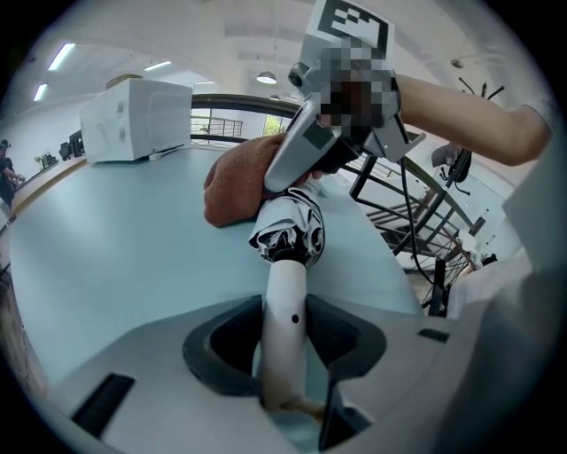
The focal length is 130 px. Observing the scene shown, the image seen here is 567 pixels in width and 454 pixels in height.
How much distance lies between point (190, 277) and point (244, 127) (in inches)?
249.58

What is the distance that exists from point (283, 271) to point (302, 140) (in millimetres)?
102

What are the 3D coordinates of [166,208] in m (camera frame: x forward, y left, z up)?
(0.166, 0.178, 0.031)

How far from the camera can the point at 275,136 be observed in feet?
0.37

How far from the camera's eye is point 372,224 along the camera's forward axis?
28.3cm

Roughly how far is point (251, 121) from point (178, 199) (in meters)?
6.17

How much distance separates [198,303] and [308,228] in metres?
0.11

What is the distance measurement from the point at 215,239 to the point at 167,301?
0.271 feet

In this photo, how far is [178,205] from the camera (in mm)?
179

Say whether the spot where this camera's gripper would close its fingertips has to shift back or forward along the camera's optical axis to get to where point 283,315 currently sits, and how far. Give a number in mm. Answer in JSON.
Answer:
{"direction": "back", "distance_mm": 28}

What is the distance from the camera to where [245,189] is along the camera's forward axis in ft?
0.41

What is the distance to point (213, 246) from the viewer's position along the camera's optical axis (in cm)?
14.2

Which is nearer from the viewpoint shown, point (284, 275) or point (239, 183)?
point (284, 275)

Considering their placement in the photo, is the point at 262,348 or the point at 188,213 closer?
the point at 262,348

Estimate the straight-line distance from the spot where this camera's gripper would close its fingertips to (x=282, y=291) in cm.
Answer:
2.0

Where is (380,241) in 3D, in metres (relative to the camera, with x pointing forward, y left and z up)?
(0.235, -0.196, -0.026)

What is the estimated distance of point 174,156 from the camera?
0.35 m

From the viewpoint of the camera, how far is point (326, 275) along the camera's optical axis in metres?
0.15

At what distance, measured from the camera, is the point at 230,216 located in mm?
149

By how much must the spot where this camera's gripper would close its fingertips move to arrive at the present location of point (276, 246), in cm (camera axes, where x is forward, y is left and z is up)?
(0.0, 1.3, 3.9)

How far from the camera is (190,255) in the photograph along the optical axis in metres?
0.12

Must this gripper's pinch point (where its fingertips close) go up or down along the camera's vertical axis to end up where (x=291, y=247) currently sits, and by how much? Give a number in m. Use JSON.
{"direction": "up", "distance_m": 0.038}

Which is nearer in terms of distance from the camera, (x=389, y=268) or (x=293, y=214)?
(x=293, y=214)

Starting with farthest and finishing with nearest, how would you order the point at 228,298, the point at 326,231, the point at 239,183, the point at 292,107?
the point at 292,107
the point at 326,231
the point at 239,183
the point at 228,298

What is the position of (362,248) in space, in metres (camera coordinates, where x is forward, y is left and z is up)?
(0.202, -0.132, -0.033)

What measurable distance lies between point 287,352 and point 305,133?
15.1 centimetres

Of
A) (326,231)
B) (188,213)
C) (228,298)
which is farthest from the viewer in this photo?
(326,231)
